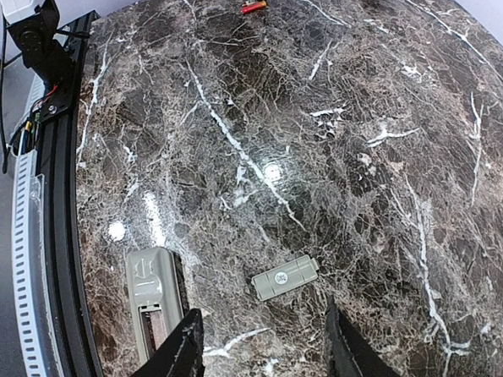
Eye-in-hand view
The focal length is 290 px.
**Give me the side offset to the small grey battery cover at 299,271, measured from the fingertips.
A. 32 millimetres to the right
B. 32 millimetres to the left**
A

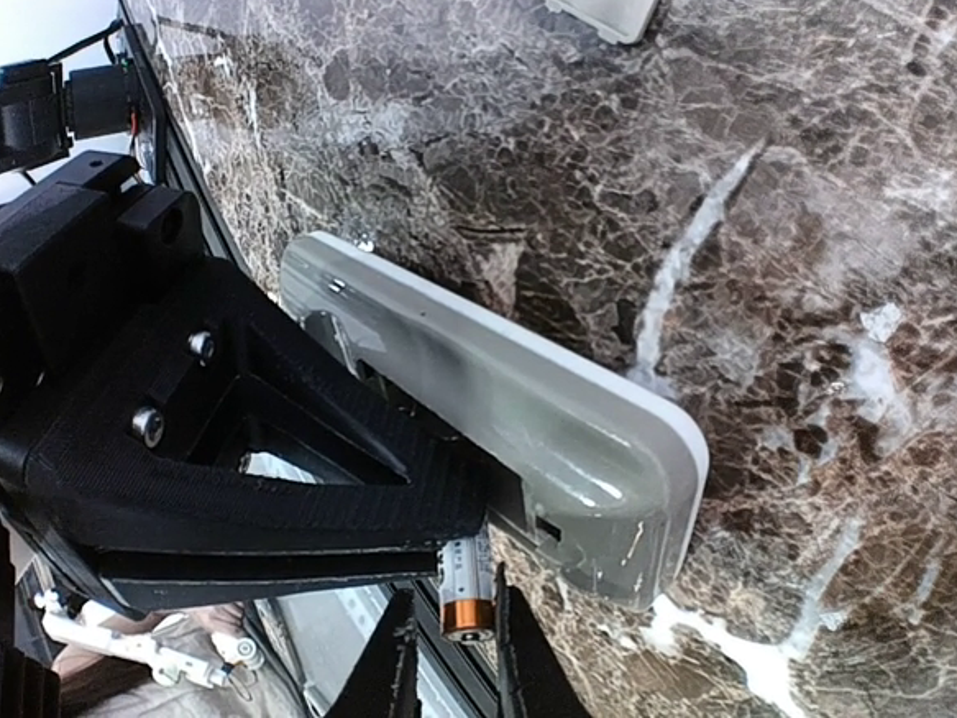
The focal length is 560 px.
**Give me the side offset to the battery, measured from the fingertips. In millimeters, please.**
2 millimetres to the right

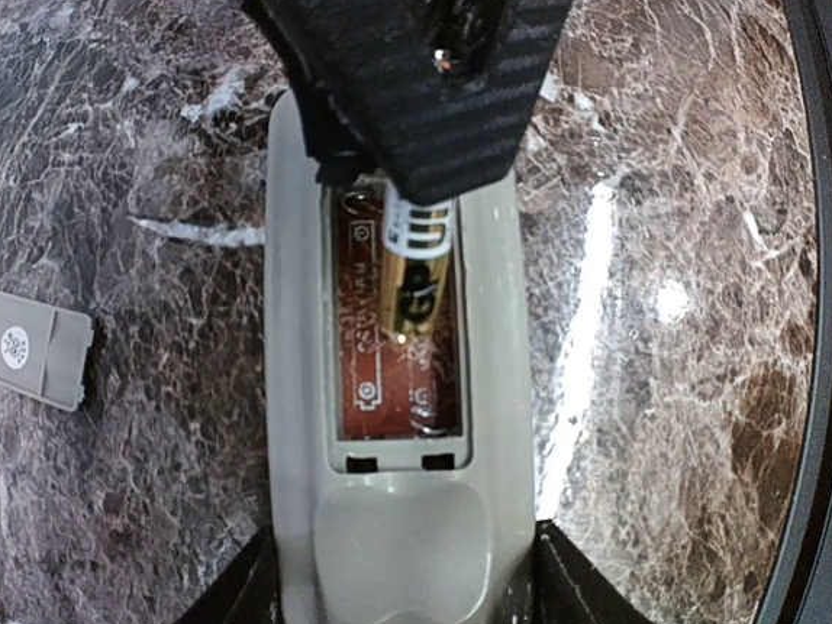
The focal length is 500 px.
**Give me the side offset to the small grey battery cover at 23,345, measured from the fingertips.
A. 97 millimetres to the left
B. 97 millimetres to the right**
A

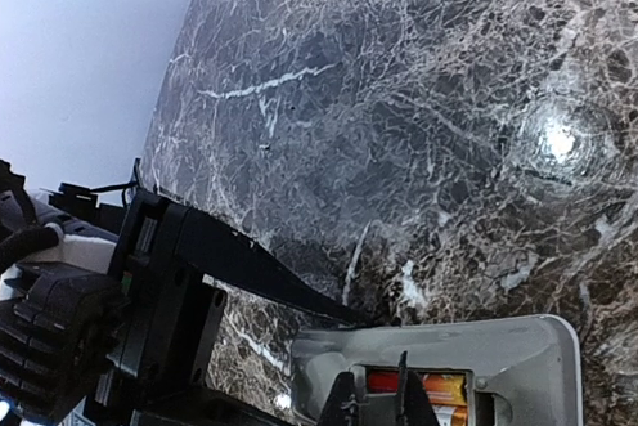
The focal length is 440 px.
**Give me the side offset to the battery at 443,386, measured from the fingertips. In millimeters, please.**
19 millimetres to the right

